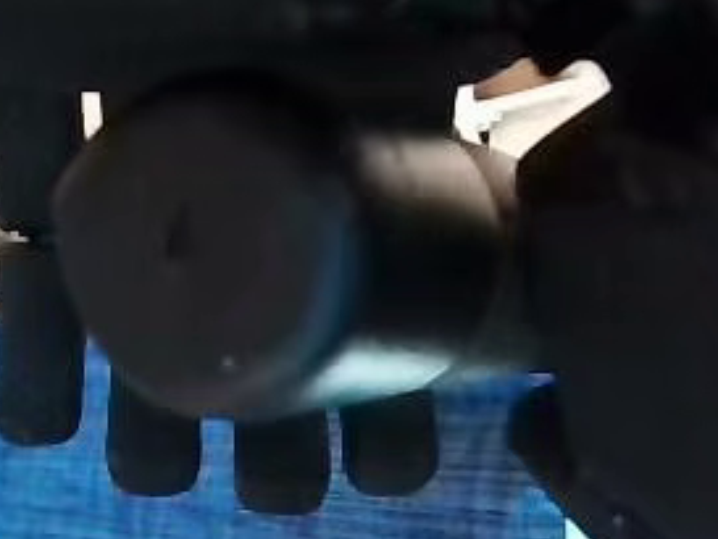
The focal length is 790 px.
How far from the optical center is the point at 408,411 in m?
0.132

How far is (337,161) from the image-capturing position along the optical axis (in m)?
0.073

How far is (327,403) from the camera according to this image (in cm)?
8.0

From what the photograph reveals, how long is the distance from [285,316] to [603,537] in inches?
1.76

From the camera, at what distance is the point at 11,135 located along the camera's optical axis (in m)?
0.105

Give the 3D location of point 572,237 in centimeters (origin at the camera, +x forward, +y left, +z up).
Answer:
(8.2, -2.0, 0.3)

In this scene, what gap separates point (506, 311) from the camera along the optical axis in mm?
89

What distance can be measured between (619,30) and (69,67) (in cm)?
4.8

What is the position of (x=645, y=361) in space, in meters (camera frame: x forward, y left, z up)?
(0.079, -0.026, -0.009)

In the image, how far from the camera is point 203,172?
7.5cm

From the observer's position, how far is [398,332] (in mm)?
78

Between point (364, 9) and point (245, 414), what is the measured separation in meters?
0.038

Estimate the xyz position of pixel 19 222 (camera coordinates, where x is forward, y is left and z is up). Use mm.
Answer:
(118, 52, 8)

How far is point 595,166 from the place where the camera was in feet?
0.258

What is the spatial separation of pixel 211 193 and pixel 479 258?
0.028 m

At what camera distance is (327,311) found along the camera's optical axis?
0.071 meters

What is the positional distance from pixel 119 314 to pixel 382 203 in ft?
0.097

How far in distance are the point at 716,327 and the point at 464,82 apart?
32 mm
